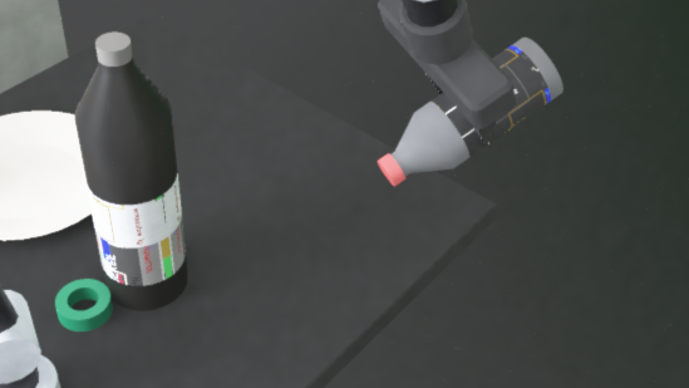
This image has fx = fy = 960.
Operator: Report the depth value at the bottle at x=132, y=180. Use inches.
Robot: 35.0 inches.
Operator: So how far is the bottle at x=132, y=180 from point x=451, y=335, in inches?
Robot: 49.1 inches.
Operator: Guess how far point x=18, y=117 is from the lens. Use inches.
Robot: 47.8 inches.
